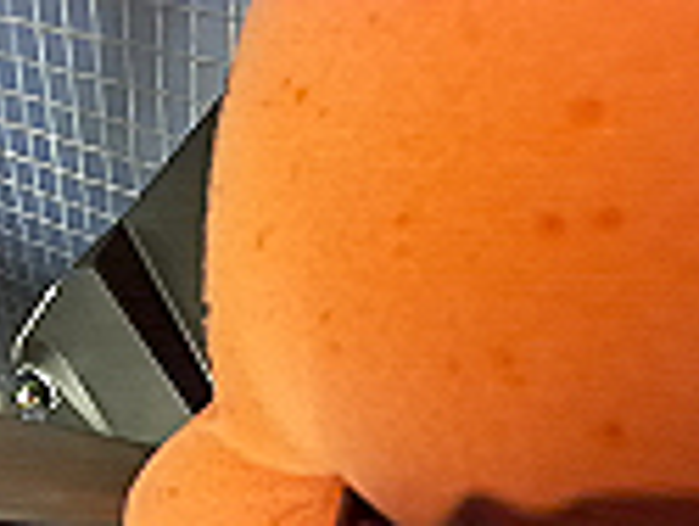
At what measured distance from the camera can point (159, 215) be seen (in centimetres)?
40.1

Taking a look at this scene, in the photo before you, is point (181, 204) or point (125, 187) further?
point (125, 187)

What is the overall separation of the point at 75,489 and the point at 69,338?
301 millimetres

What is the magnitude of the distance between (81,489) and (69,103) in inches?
26.25

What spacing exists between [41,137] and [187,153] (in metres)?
0.521

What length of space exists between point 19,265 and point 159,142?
0.470m

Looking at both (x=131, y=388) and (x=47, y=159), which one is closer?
(x=131, y=388)

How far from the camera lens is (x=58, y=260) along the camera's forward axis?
0.838 m

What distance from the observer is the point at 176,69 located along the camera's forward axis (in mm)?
600

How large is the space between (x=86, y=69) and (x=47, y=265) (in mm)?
391

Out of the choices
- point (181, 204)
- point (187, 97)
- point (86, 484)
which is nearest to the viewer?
point (86, 484)

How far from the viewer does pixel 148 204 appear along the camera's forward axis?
0.403 metres

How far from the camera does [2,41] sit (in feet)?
2.255

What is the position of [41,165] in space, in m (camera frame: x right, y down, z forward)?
(-0.496, -0.158, 0.759)

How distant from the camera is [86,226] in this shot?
0.777m

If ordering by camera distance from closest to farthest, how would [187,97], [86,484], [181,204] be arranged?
[86,484]
[181,204]
[187,97]

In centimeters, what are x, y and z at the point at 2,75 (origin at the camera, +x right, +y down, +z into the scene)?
(-52.9, -28.6, 71.5)

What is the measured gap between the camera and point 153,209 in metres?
0.402

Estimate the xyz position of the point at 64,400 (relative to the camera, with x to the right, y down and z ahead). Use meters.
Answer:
(-0.283, 0.136, 0.467)

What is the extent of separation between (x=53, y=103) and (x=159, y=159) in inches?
7.88

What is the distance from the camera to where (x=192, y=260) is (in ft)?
1.304

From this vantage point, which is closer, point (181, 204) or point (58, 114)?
point (181, 204)

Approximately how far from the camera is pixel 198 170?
1.214 feet
